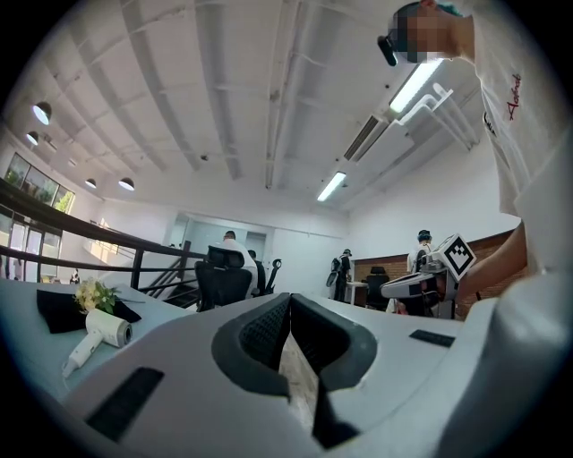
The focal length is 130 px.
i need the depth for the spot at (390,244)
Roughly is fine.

106 inches.

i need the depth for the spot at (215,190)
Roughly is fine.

159 inches.

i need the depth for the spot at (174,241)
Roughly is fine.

163 inches.

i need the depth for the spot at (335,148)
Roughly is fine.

103 inches.

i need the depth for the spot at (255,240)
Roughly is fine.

221 inches.

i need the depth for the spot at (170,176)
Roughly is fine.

149 inches.

